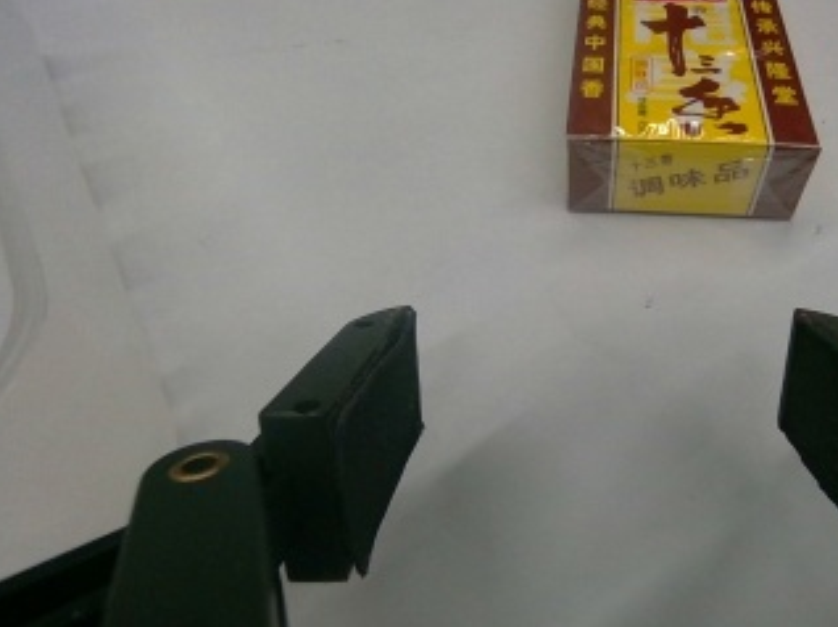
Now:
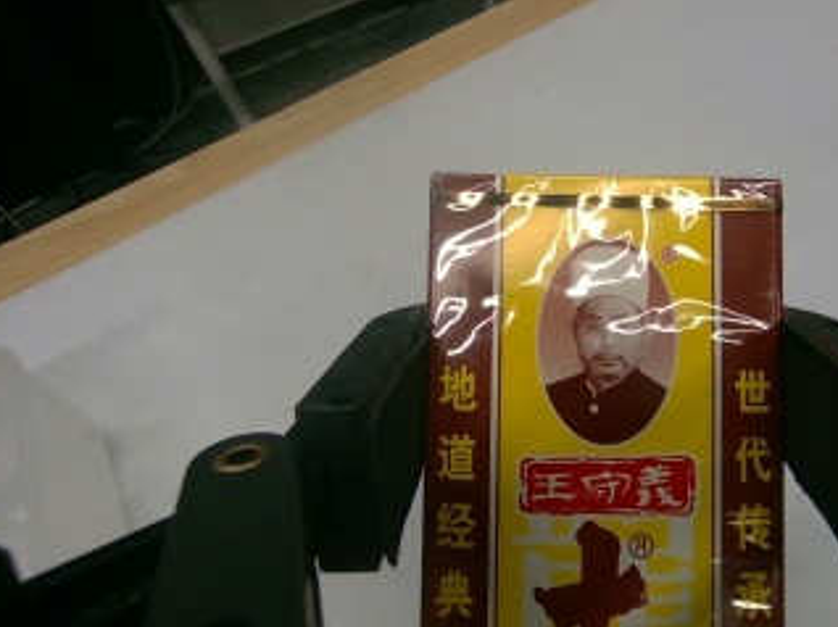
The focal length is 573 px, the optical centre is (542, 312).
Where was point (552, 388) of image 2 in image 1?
out of view
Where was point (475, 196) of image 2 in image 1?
out of view
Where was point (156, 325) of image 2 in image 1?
out of view
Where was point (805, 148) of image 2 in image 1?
out of view
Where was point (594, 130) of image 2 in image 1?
out of view
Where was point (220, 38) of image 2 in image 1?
out of view
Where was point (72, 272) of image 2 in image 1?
out of view
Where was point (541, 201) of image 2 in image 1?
out of view
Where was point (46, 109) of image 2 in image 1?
out of view
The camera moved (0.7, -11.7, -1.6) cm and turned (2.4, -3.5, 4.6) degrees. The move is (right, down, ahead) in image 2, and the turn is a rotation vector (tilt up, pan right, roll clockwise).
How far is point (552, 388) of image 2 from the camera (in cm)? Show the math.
Match in image 1: out of view, so can't triangulate
Depth ≈ 8.9 cm
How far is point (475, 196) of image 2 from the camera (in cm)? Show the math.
Match in image 1: out of view, so can't triangulate
Depth ≈ 9.3 cm
